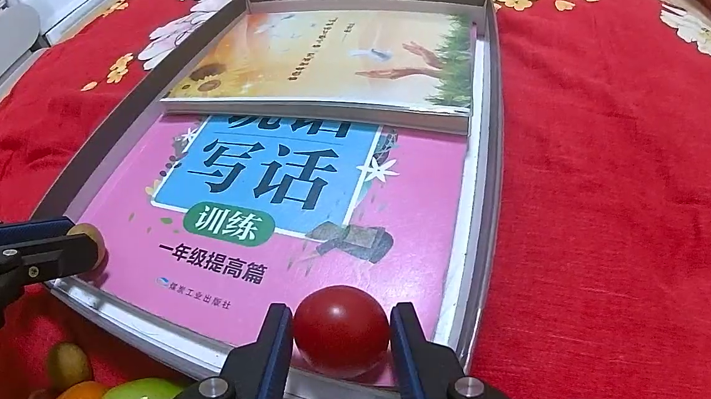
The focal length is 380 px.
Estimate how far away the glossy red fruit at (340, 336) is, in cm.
11.2
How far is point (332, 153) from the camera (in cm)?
20.0
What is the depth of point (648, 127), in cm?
17.4
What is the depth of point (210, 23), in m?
0.282
